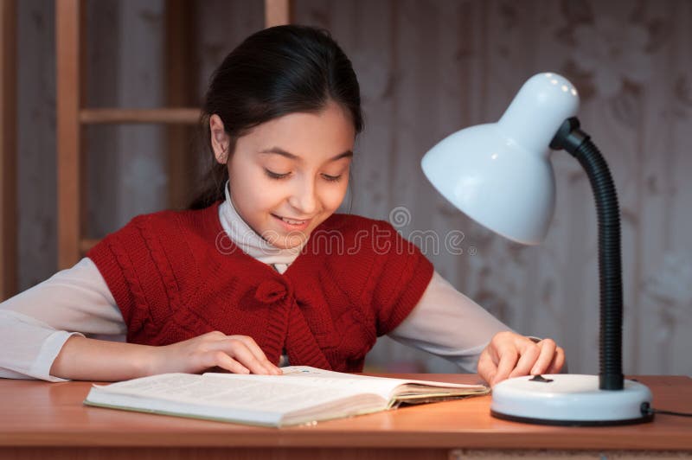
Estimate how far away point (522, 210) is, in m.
1.74
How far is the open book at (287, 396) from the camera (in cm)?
179.8
